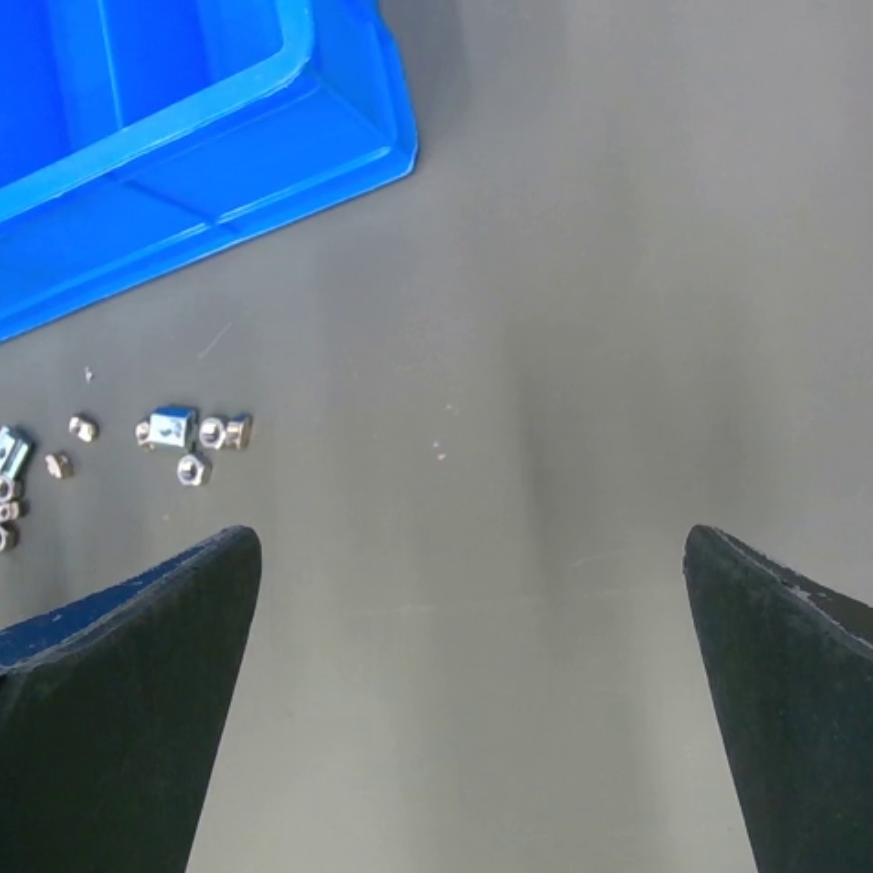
Input: The hex nut at pixel (2, 535): which way does the blue tray at pixel (141, 129) have to move to get there, right or left?
[A] left
[B] right
Output: A
Input: Can you tell me whether moving the gripper 9 centimeters forward would leave its fingertips short of the small square nut at pixel (83, 429)?
[A] No
[B] Yes
Output: B
Input: Along the camera's depth axis, is the hex nut at pixel (2, 535) farther or closer than the blue tray at pixel (141, 129)?
[A] farther
[B] closer
Output: A
